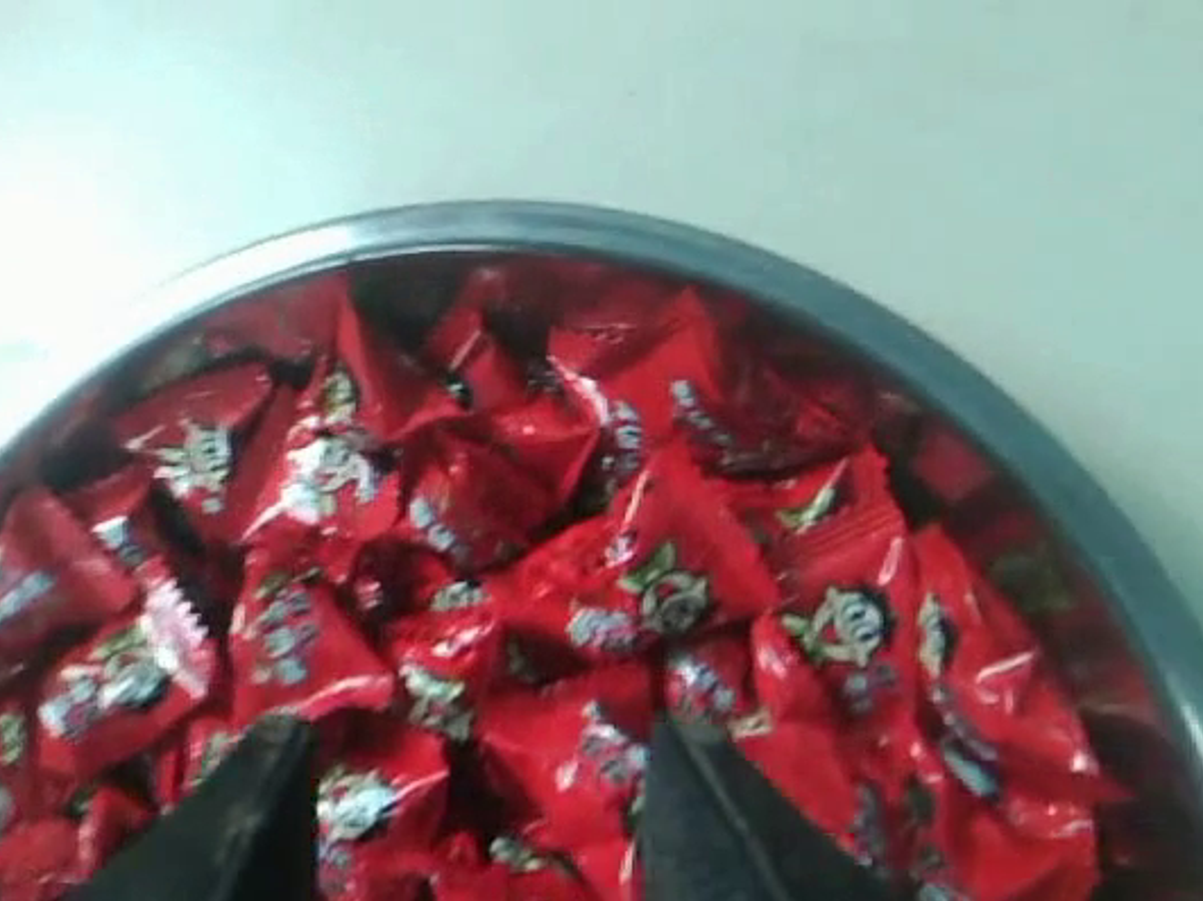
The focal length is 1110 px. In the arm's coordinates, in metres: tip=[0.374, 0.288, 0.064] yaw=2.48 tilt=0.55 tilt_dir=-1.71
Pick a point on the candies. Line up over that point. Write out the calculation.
Candies: at (640, 580)
Spot straight below the gripper: (569, 750)
Gap right in the picture ≈ 0.010 m
Gap up in the picture ≈ 0.025 m
Picture right, in the arm's axes = (cos(yaw), sin(yaw)) = (cos(2.48), sin(2.48)) = (-0.789, 0.614)
Picture up, in the arm's axes = (-sin(yaw), cos(yaw)) = (-0.614, -0.789)
Move = gap right * picture right + gap up * picture up = 0.010 * (-0.789, 0.614) + 0.025 * (-0.614, -0.789) = (-0.023, -0.014) m
New position = tip + move = (0.374, 0.288) + (-0.023, -0.014) = (0.351, 0.274) m
Distance to move = sqrt((-0.023)^2 + (-0.014)^2) = 0.027 m
Lined up before the move (within 0.02 m)? 0.027 >= 0.02, so no
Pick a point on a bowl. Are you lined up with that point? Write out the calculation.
Bowl: at (515, 225)
Spot straight below the gripper: (569, 750)
Gap right in the picture ≈ -0.010 m
Gap up in the picture ≈ 0.081 m
Picture right, in the arm's axes = (cos(yaw), sin(yaw)) = (cos(2.48), sin(2.48)) = (-0.789, 0.614)
Picture up, in the arm's axes = (-sin(yaw), cos(yaw)) = (-0.614, -0.789)
Move = gap right * picture right + gap up * picture up = -0.010 * (-0.789, 0.614) + 0.081 * (-0.614, -0.789) = (-0.042, -0.070) m
New position = tip + move = (0.374, 0.288) + (-0.042, -0.070) = (0.332, 0.218) m
Distance to move = sqrt((-0.042)^2 + (-0.070)^2) = 0.082 m
Lined up (within 0.02 m)? 0.082 >= 0.02, so no
